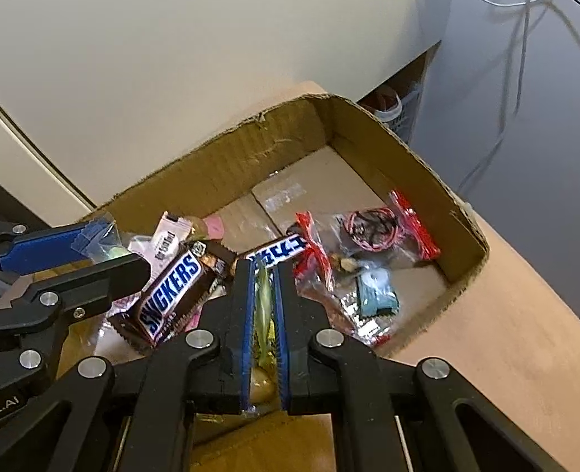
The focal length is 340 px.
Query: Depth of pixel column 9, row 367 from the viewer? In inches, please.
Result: About 2.7 inches
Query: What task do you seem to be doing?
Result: handling small packaged items
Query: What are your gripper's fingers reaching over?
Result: an open cardboard box
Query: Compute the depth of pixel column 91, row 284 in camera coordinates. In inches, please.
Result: About 4.6 inches
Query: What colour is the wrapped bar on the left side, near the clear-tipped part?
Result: It is mostly dark brown.
